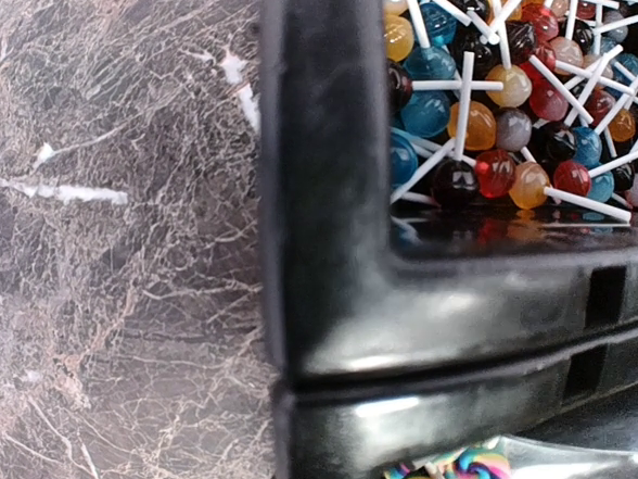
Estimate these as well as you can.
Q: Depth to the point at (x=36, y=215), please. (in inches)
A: About 4.6 inches
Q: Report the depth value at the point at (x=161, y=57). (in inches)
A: About 4.3 inches
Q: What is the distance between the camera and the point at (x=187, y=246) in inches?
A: About 4.8 inches
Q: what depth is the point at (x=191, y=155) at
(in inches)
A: About 4.6 inches
